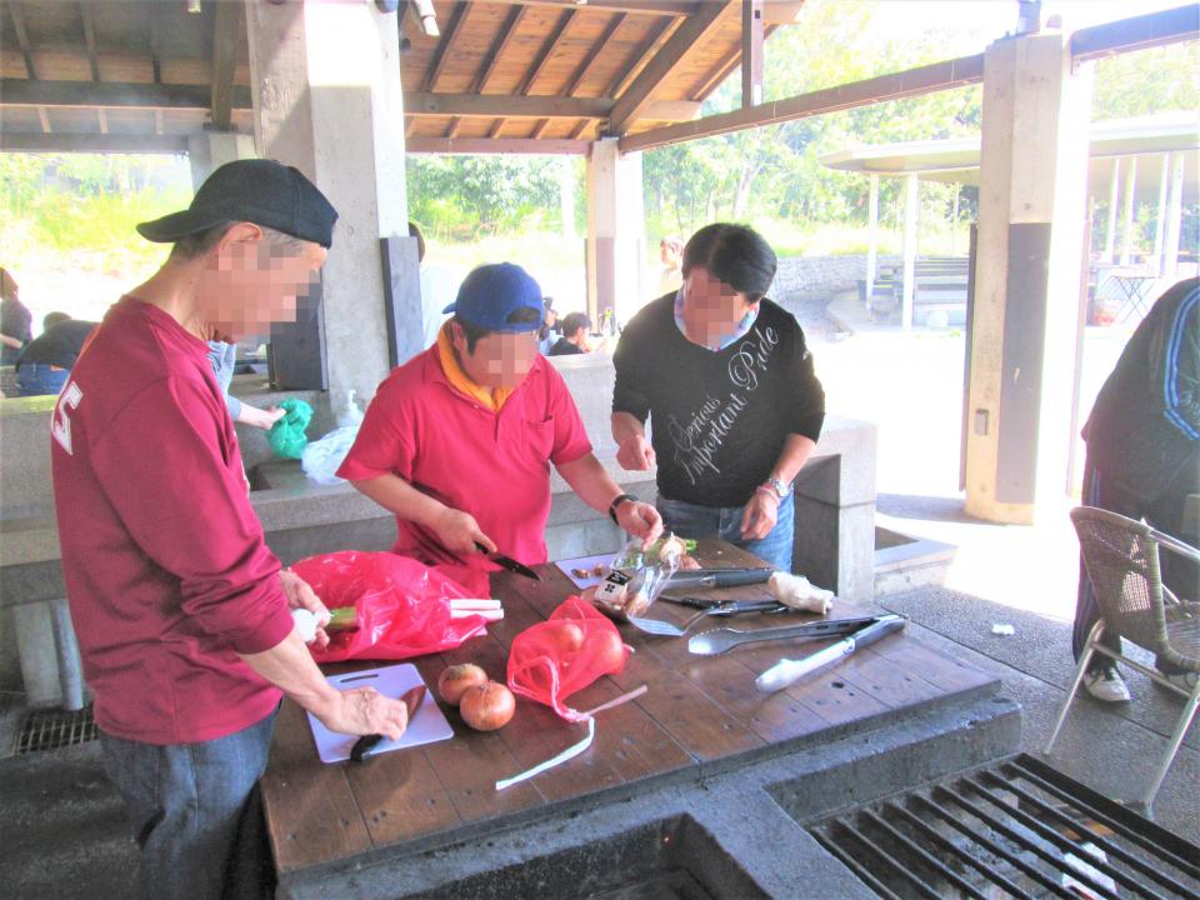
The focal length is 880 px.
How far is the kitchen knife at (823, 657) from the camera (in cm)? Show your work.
Edge pixels: (756, 687), (903, 616)
Actual size across the view ≈ 33.5 cm
Size in pixels = √((903 − 756)² + (687 − 616)²) = 163 px
Depth = focal length × actual size ÷ size in pixels = 880 × 33.5 ÷ 163 = 180.9 cm
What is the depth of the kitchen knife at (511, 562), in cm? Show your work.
Edge pixels: (475, 547), (539, 579)
Actual size across the view ≈ 18.5 cm
Size in pixels = √((539 − 475)² + (579 − 547)²) = 72 px
Depth = focal length × actual size ÷ size in pixels = 880 × 18.5 ÷ 72 = 226.1 cm
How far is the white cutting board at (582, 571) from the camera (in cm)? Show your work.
Edge pixels: (555, 564), (616, 556)
Actual size across the view ≈ 17.0 cm
Size in pixels = √((616 − 555)² + (564 − 556)²) = 62 px
Depth = focal length × actual size ÷ size in pixels = 880 × 17.0 ÷ 62 = 241.3 cm
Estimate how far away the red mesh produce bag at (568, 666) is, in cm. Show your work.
Edge pixels: (592, 604), (522, 698)
Actual size across the view ≈ 22.9 cm
Size in pixels = √((592 − 522)² + (698 − 604)²) = 117 px
Depth = focal length × actual size ÷ size in pixels = 880 × 22.9 ÷ 117 = 172.2 cm
